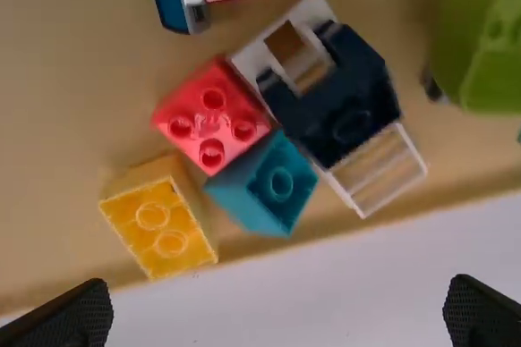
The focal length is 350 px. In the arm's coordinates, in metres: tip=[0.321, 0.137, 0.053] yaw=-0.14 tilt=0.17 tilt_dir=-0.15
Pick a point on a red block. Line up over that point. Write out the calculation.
Red block: at (211, 117)
Going straight down, the gripper lands at: (257, 201)
Gap right in the image ≈ -0.016 m
Gap up in the image ≈ 0.033 m
Image right, in the arm's axes = (cos(yaw), sin(yaw)) = (cos(-0.14), sin(-0.14)) = (0.990, -0.140)
Image up, in the arm's axes = (-sin(yaw), cos(yaw)) = (0.140, 0.990)
Move = gap right × image right + gap up × image up = -0.016 × (0.990, -0.140) + 0.033 × (0.140, 0.990) = (-0.011, 0.035) m
Target = tip + move = (0.321, 0.137) + (-0.011, 0.035) = (0.310, 0.172) m
Length of the move = √((-0.011)² + 0.035²) = 0.037 m
Already lined up (within 0.02 m)? 0.037 ≥ 0.02, so no
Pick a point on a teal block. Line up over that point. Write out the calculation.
Teal block: at (265, 189)
Going straight down, the gripper lands at: (257, 201)
Gap right in the image ≈ 0.004 m
Gap up in the image ≈ 0.002 m
Image right, in the arm's axes = (cos(yaw), sin(yaw)) = (cos(-0.14), sin(-0.14)) = (0.990, -0.140)
Image up, in the arm's axes = (-sin(yaw), cos(yaw)) = (0.140, 0.990)
Move = gap right × image right + gap up × image up = 0.004 × (0.990, -0.140) + 0.002 × (0.140, 0.990) = (0.004, 0.001) m
Target = tip + move = (0.321, 0.137) + (0.004, 0.001) = (0.325, 0.138) m
Length of the move = √(0.004² + 0.001²) = 0.004 m
Already lined up (within 0.02 m)? 0.004 < 0.02, so yes
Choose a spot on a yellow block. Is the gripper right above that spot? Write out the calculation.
Yellow block: at (151, 204)
Going straight down, the gripper lands at: (257, 201)
Gap right in the image ≈ -0.043 m
Gap up in the image ≈ -0.003 m
Image right, in the arm's axes = (cos(yaw), sin(yaw)) = (cos(-0.14), sin(-0.14)) = (0.990, -0.140)
Image up, in the arm's axes = (-sin(yaw), cos(yaw)) = (0.140, 0.990)
Move = gap right × image right + gap up × image up = -0.043 × (0.990, -0.140) + (-0.003) × (0.140, 0.990) = (-0.043, 0.003) m
Target = tip + move = (0.321, 0.137) + (-0.043, 0.003) = (0.278, 0.140) m
Length of the move = √((-0.043)² + 0.003²) = 0.043 m
Lined up (within 0.02 m)? 0.043 ≥ 0.02, so no
